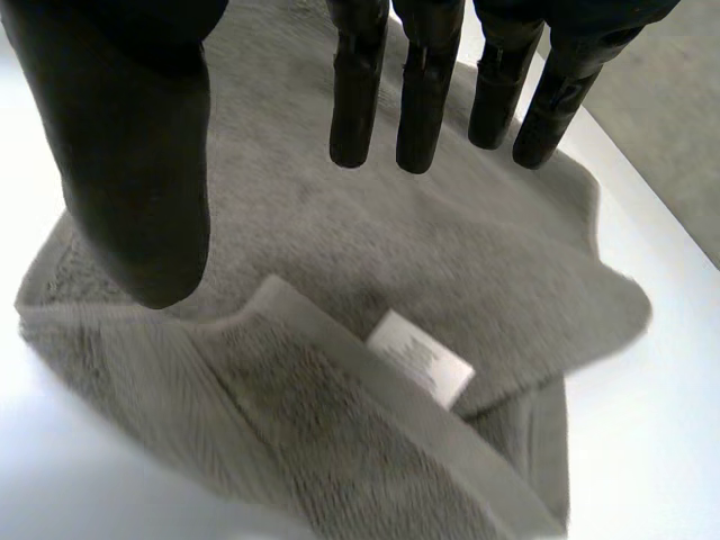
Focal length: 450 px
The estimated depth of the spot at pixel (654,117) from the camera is 68.5 centimeters.
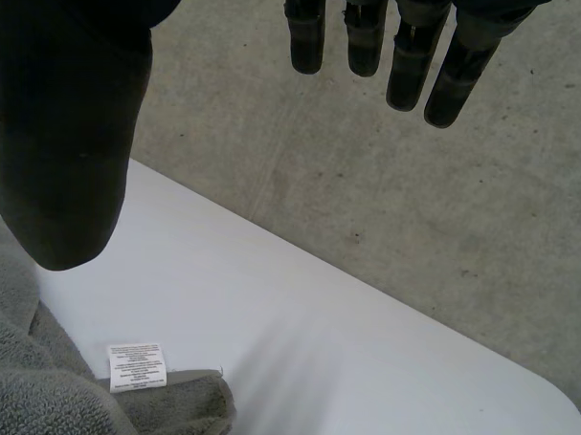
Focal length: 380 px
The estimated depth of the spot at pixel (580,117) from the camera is 57.1 centimeters.
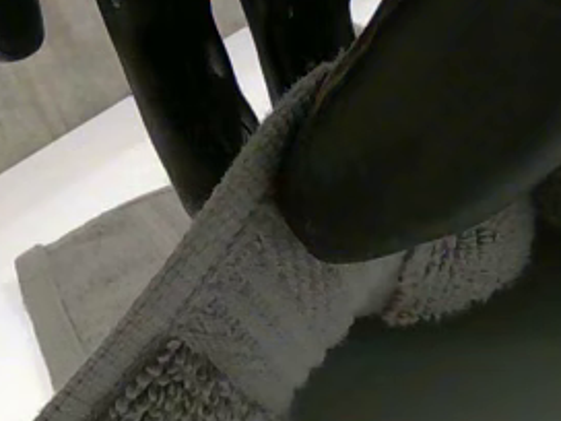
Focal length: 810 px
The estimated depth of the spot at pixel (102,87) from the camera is 76.9 centimeters.
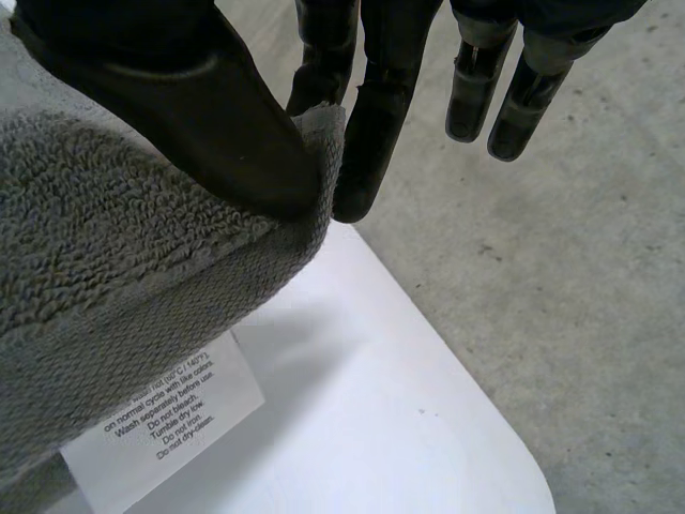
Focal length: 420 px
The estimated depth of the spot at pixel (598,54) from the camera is 43.5 centimeters.
